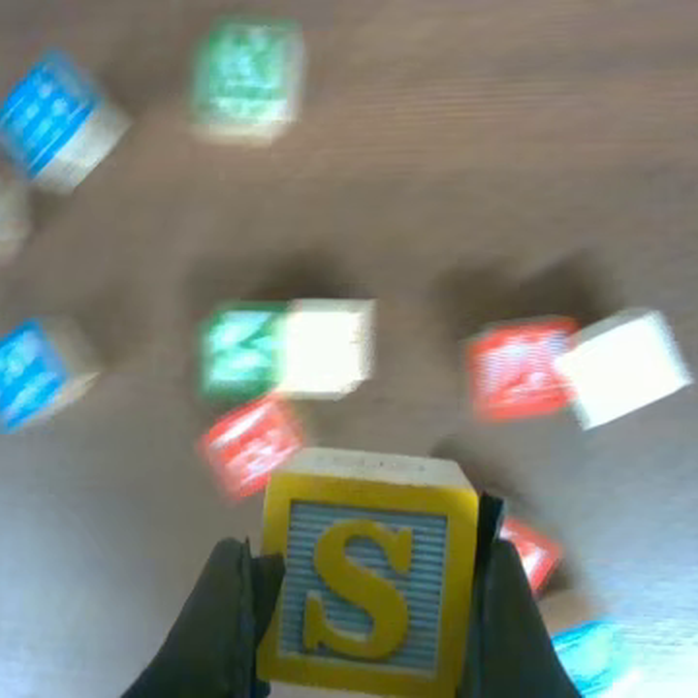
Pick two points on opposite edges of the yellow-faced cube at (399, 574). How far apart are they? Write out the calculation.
True size ~ 2.4 cm
Edges: (287, 565), (470, 581)
Size in pixels = sqrt((470 - 287)**2 + (581 - 565)**2) = 184 px
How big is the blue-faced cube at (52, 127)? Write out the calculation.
True size ~ 4.4 cm
Edges: (16, 164), (95, 86)
Size in pixels = sqrt((95 - 16)**2 + (164 - 86)**2) = 111 px
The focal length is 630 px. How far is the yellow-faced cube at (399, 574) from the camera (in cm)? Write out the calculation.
Depth = focal length * true size / size in pixels = 630 * 2.4 / 184 = 8.2 cm
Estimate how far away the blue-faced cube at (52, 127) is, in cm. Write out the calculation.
Depth = focal length * true size / size in pixels = 630 * 4.4 / 111 = 25.0 cm
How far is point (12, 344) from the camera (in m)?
0.259
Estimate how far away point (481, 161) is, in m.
0.258
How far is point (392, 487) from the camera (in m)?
0.084
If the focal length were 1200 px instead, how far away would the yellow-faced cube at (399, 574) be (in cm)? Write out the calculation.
Depth = focal length * true size / size in pixels = 1200 * 2.4 / 184 = 15.7 cm
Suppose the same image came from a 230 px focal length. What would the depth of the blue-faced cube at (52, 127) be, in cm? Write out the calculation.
Depth = focal length * true size / size in pixels = 230 * 4.4 / 111 = 9.1 cm
